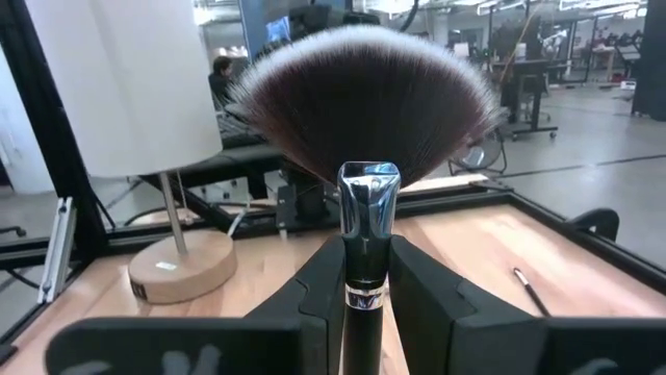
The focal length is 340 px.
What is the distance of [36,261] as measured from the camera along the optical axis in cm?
53.2

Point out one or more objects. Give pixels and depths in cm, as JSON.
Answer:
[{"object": "fan brush", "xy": [358, 99], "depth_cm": 10.2}]

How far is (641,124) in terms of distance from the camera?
4389mm

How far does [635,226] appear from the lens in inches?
82.68

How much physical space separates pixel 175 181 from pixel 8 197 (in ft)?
14.946

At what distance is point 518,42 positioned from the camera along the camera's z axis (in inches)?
169.56

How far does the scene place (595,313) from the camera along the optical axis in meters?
0.350

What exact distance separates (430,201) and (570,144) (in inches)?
163.12

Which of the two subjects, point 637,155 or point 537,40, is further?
point 537,40

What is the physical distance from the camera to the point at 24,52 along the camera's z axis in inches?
17.32

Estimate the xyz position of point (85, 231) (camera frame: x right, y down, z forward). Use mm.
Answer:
(-389, 66, 524)

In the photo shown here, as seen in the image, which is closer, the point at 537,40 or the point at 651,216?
the point at 651,216

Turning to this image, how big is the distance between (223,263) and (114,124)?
0.211m

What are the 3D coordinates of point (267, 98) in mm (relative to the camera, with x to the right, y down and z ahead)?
(-20, -28, 103)

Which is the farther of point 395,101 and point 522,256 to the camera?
point 522,256

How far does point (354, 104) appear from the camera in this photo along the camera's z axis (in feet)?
0.336

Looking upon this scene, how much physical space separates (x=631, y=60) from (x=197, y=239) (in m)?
5.676

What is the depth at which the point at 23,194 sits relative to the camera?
3.656m
